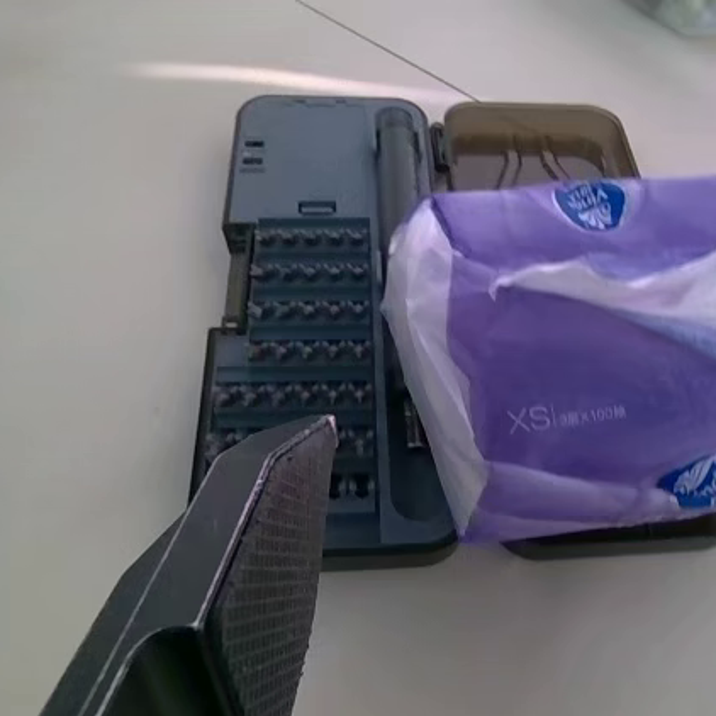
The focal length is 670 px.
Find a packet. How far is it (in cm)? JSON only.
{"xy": [632, 358], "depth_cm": 15.1}
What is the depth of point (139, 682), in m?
0.056
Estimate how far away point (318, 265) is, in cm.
22.8
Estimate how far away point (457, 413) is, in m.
0.159
